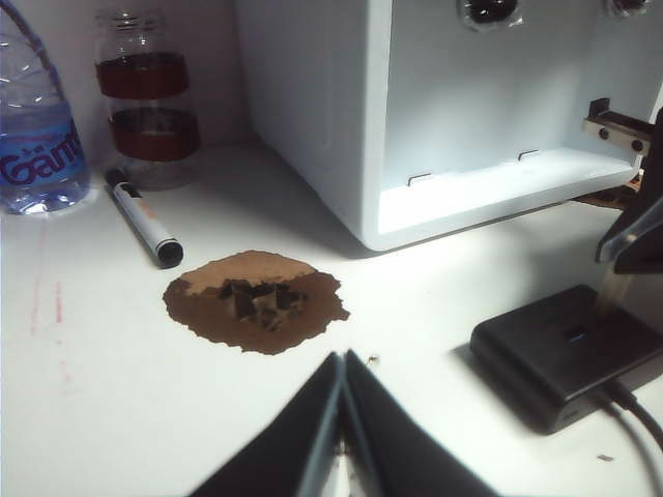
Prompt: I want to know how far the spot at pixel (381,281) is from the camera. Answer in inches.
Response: About 10.9in.

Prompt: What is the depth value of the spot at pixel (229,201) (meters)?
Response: About 0.363m.

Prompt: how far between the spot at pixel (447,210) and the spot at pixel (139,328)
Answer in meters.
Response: About 0.201m.

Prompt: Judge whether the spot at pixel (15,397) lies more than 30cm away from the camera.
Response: No.

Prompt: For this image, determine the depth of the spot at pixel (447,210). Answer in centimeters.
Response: About 31.5cm.

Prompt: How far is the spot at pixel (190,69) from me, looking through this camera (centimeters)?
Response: About 41.3cm.

